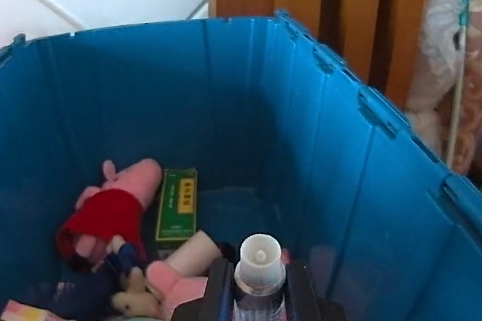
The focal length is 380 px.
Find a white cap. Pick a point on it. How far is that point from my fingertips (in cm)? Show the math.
Where the fingertips would meet: at (262, 277), depth ≈ 12.9 cm
White cap: at (260, 275), depth ≈ 11.0 cm
Forward = object depth - fingertip depth = 11.0 - 12.9 = -1.9 cm
Right of the fingertips ≈ -0.1 cm
Down from the fingertips ≈ -0.6 cm
Distance = sqrt(forward^2 + right^2 + down^2) = sqrt((-1.9)^2 + (-0.1)^2 + (-0.6)^2) = 2.0 cm
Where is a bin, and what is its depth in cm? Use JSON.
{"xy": [420, 194], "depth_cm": 20.5}
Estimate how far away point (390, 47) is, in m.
0.79
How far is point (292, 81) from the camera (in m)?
0.43
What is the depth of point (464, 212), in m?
0.17
